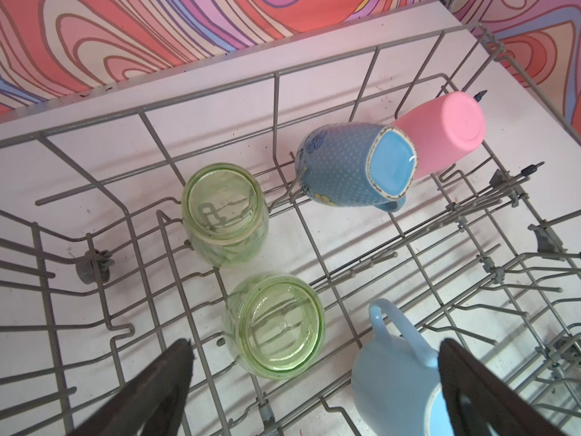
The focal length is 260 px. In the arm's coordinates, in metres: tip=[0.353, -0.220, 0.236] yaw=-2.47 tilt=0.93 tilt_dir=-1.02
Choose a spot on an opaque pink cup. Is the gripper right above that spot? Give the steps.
Opaque pink cup: at (443, 127)
Where the gripper would land: (291, 350)
Offset right in the picture: about 0.141 m
Offset up in the picture: about 0.182 m
Picture right, in the arm's axes = (cos(yaw), sin(yaw)) = (cos(-2.47), sin(-2.47)) = (-0.783, -0.622)
Picture up, in the arm's axes = (-sin(yaw), cos(yaw)) = (0.622, -0.783)
Move = offset right * picture right + offset up * picture up = 0.141 * (-0.783, -0.622) + 0.182 * (0.622, -0.783) = (0.003, -0.230) m
New position = tip + move = (0.353, -0.220) + (0.003, -0.230) = (0.356, -0.450) m
Distance to move = sqrt(0.003^2 + (-0.230)^2) = 0.230 m
Lined up (within 0.02 m)? 0.230 >= 0.02, so no
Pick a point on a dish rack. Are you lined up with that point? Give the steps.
Dish rack: at (404, 267)
Where the gripper would land: (291, 350)
Offset right in the picture: about 0.159 m
Offset up in the picture: about 0.089 m
Picture right, in the arm's axes = (cos(yaw), sin(yaw)) = (cos(-2.47), sin(-2.47)) = (-0.783, -0.622)
Picture up, in the arm's axes = (-sin(yaw), cos(yaw)) = (0.622, -0.783)
Move = offset right * picture right + offset up * picture up = 0.159 * (-0.783, -0.622) + 0.089 * (0.622, -0.783) = (-0.069, -0.169) m
New position = tip + move = (0.353, -0.220) + (-0.069, -0.169) = (0.284, -0.389) m
Distance to move = sqrt((-0.069)^2 + (-0.169)^2) = 0.183 m
Lined up (within 0.02 m)? 0.183 >= 0.02, so no
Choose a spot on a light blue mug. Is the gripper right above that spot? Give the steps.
Light blue mug: at (355, 160)
Where the gripper would land: (291, 350)
Offset right in the picture: about 0.042 m
Offset up in the picture: about 0.122 m
Picture right, in the arm's axes = (cos(yaw), sin(yaw)) = (cos(-2.47), sin(-2.47)) = (-0.783, -0.622)
Picture up, in the arm's axes = (-sin(yaw), cos(yaw)) = (0.622, -0.783)
Move = offset right * picture right + offset up * picture up = 0.042 * (-0.783, -0.622) + 0.122 * (0.622, -0.783) = (0.043, -0.122) m
New position = tip + move = (0.353, -0.220) + (0.043, -0.122) = (0.396, -0.342) m
Distance to move = sqrt(0.043^2 + (-0.122)^2) = 0.129 m
Lined up (within 0.02 m)? 0.129 >= 0.02, so no
